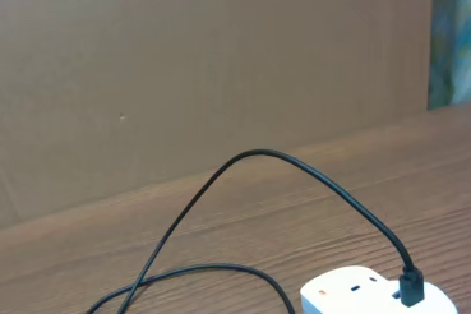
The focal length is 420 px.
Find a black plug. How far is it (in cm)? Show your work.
Location: (412, 282)
Opposite edges: (411, 269), (411, 305)
Span in the image = 305 - 269 = 36 px
Real span ≈ 2.3 cm
Depth = focal length · real span / span in the image = 420 · 2.3 / 36 = 26.8 cm
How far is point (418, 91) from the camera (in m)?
0.635
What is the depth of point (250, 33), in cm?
57.1
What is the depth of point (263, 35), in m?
0.574
